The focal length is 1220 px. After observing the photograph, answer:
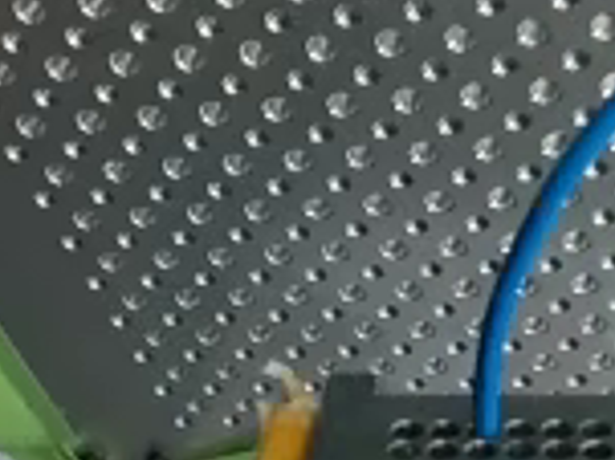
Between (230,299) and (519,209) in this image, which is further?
(230,299)

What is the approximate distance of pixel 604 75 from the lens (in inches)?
12.96

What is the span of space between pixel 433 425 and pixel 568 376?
0.319 metres

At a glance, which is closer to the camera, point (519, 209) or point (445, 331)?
point (519, 209)

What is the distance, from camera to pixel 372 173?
0.376 meters

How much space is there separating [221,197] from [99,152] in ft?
0.128

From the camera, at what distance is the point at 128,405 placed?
1.624ft

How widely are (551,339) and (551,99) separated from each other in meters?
0.104

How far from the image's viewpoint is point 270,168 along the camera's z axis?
384mm

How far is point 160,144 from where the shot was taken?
1.270 feet

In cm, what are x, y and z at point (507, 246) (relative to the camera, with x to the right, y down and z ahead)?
(6.3, 0.5, 38.5)

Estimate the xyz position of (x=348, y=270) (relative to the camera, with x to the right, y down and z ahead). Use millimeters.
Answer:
(13, 14, 409)

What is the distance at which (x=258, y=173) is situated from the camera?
38.7 centimetres

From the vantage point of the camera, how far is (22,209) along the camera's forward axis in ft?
1.393

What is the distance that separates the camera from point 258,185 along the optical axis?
39.1 centimetres

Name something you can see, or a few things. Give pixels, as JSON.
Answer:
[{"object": "blue cable", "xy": [608, 120]}]

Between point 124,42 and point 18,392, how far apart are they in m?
0.194
